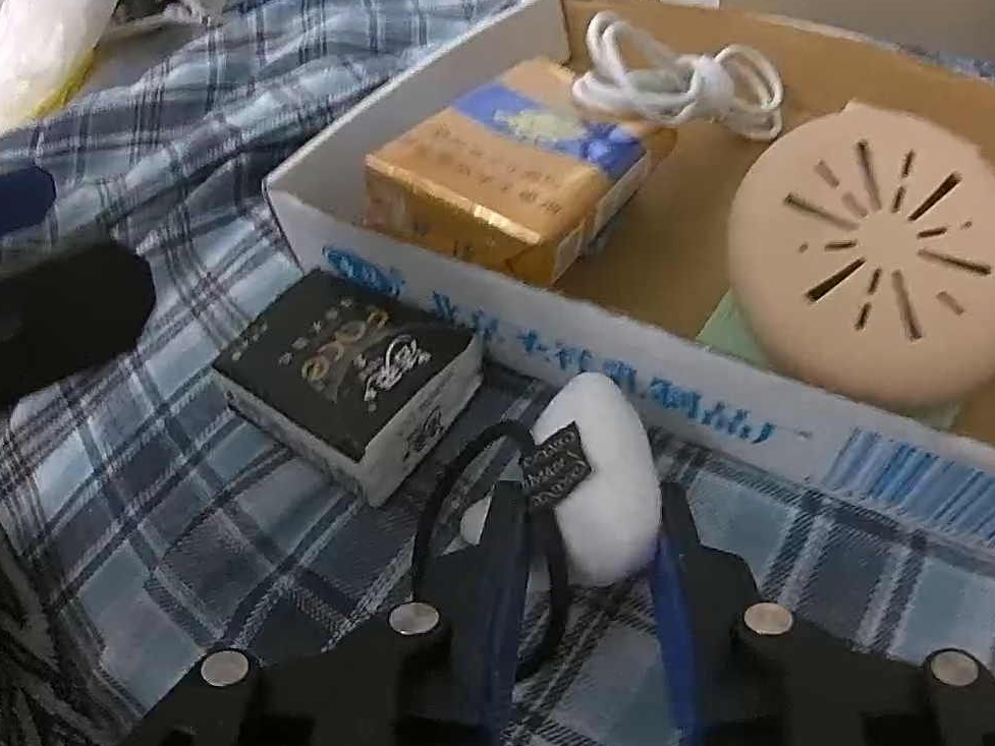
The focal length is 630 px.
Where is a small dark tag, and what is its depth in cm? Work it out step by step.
Location: (561, 466)
Opposite edges: (528, 489), (583, 448)
Size in pixels = √((583 - 528)² + (489 - 448)²) = 69 px
Actual size ≈ 1.3 cm
Depth = focal length × actual size / size in pixels = 630 × 1.3 / 69 = 11.9 cm
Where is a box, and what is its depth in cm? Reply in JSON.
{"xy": [986, 479], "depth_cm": 10.7}
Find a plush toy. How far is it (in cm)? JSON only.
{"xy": [612, 516], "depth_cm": 10.5}
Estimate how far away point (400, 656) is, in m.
0.070
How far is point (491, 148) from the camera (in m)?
0.153
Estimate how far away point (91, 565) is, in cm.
13.6
